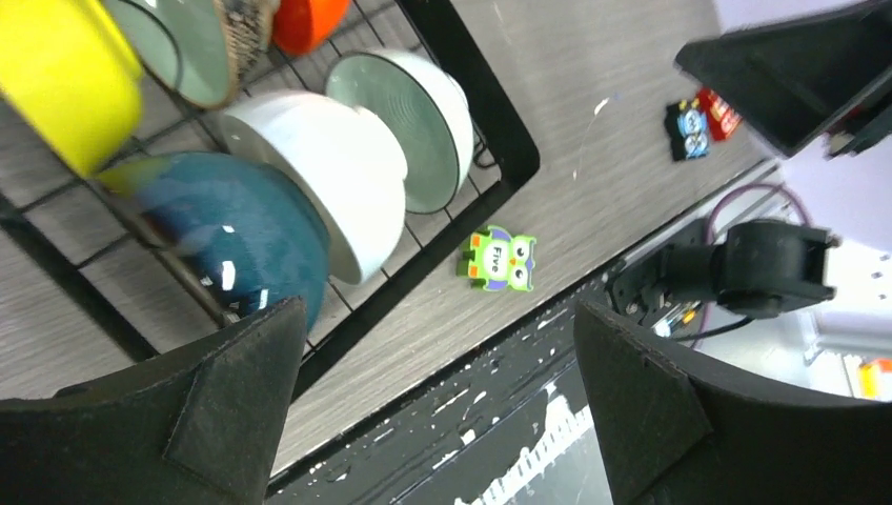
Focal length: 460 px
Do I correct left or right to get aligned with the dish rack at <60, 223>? Left.
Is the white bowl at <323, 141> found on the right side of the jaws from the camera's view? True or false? False.
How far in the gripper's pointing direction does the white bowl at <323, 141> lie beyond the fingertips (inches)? Roughly 3.7 in.
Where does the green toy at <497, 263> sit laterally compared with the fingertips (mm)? 45 mm to the right.
